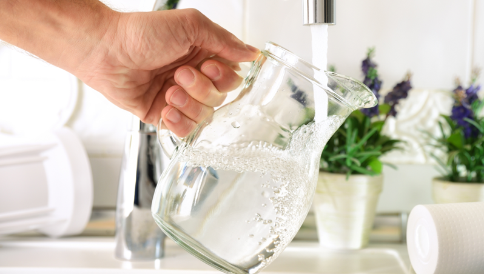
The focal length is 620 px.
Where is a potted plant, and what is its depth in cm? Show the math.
Location: (355, 167)
Edges: (333, 247), (373, 51)
Apparent size = √((373 - 333)² + (247 - 51)²) = 200 px
Real size ≈ 28.2 cm
Distance from the camera = focal length · real size / apparent size = 620 · 28.2 / 200 = 87.4 cm
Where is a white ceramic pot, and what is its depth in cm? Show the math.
Location: (346, 209)
Edges: (335, 248), (354, 175)
Apparent size = √((354 - 335)² + (248 - 175)²) = 75 px
Real size ≈ 10.6 cm
Distance from the camera = focal length · real size / apparent size = 620 · 10.6 / 75 = 87.6 cm
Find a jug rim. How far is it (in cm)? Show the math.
Location: (304, 64)
Edges: (265, 47), (375, 104)
Apparent size = √((375 - 265)² + (104 - 47)²) = 124 px
Real size ≈ 11.8 cm
Distance from the camera = focal length · real size / apparent size = 620 · 11.8 / 124 = 59.0 cm
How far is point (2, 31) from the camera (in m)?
0.67
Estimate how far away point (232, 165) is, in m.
0.58
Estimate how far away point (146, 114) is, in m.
0.78
